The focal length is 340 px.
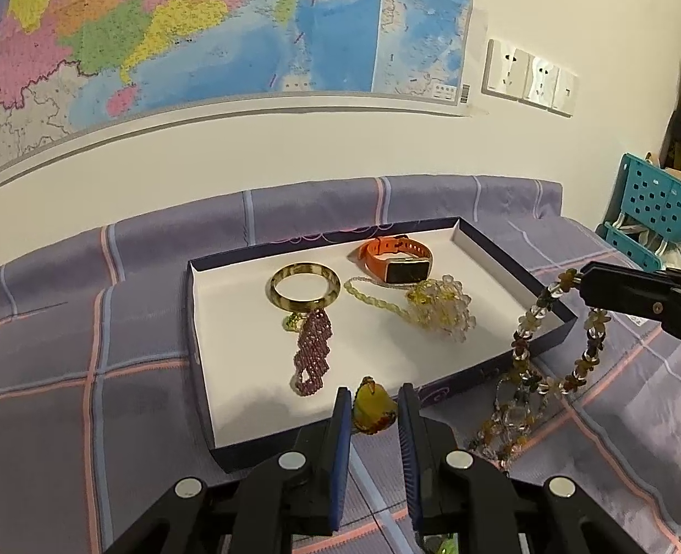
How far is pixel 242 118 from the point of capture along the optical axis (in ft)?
1.08

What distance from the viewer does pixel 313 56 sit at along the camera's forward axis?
31.5 cm

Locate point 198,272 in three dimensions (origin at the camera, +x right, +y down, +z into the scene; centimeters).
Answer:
(-13.0, -0.6, 29.1)

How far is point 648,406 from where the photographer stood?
0.622 feet

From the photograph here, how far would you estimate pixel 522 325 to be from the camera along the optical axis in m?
0.16

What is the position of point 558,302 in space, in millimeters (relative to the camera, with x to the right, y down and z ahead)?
(197, 18, 260)

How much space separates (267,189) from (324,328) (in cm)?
20.4

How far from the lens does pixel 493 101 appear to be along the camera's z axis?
0.43 meters

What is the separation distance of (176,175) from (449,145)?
1.200ft

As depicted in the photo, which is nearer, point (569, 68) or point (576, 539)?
point (576, 539)

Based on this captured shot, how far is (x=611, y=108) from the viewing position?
51.5 centimetres

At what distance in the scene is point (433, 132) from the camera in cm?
42.7

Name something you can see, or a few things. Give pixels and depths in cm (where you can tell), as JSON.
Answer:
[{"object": "dark blue tray", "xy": [487, 371], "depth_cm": 21.3}, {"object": "purple checked cloth", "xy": [41, 418]}, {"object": "beaded necklace", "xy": [529, 373]}, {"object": "green bangle", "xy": [305, 294]}, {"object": "pale yellow bead strand", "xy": [434, 308]}, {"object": "yellow pendant", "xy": [374, 411], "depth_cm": 11.4}]

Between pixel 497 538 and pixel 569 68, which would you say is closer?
pixel 497 538

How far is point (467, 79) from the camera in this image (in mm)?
392

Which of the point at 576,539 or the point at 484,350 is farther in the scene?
the point at 484,350

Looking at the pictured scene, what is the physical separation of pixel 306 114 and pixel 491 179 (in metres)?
0.32

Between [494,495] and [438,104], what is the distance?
45.7 centimetres
